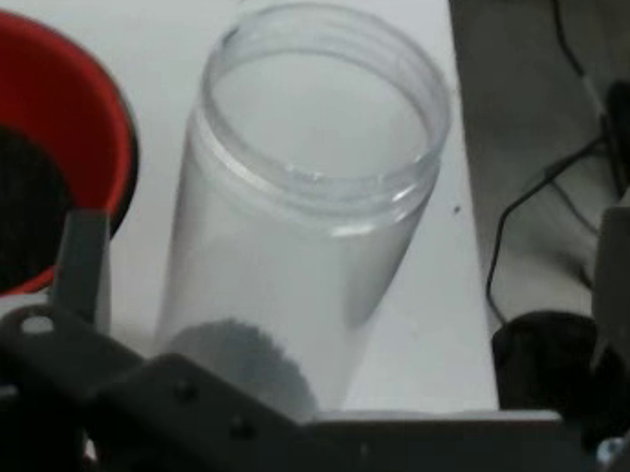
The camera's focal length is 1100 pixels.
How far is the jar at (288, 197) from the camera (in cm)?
27.0
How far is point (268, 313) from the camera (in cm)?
27.7
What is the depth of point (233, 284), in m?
0.276
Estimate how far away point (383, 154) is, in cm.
28.5
